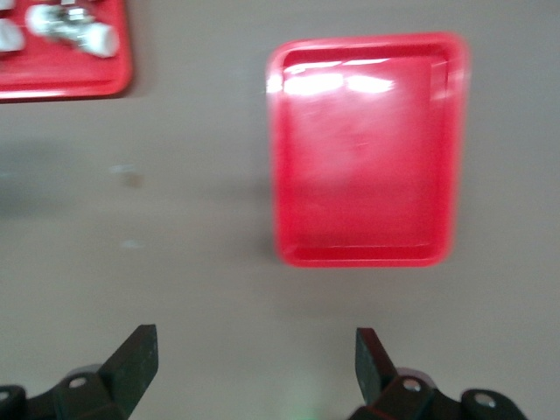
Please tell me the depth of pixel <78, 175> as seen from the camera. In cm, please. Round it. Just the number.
56
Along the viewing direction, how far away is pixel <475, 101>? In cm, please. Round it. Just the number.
49
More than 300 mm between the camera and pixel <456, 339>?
yes
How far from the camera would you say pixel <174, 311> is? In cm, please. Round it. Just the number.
61
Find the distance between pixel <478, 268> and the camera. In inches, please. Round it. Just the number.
22
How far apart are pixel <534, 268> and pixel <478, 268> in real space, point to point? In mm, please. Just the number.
87
